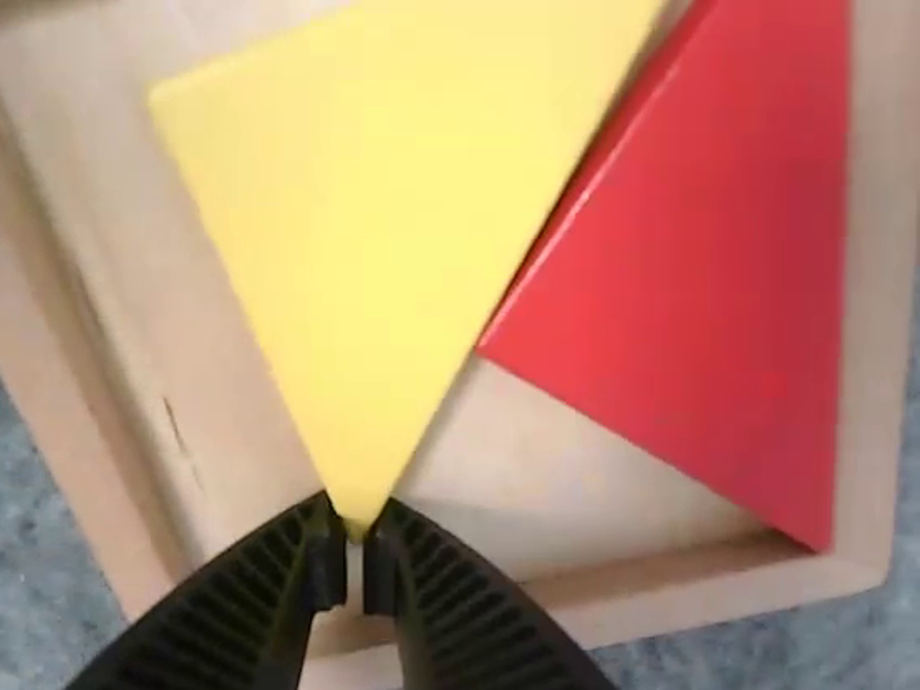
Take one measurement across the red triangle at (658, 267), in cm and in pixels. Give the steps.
Physical size ≈ 4.6 cm
Edges: (527, 262), (840, 274)
Size in pixels = √((840 - 527)² + (274 - 262)²) = 313 px
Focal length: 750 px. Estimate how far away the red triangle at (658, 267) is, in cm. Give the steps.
Depth = focal length · physical size / size in pixels = 750 · 4.6 / 313 = 11.0 cm
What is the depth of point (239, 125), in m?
0.098
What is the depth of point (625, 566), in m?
0.131
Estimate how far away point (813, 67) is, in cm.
9.8
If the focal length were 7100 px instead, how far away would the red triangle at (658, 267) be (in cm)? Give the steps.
Depth = focal length · physical size / size in pixels = 7100 · 4.6 / 313 = 104.3 cm
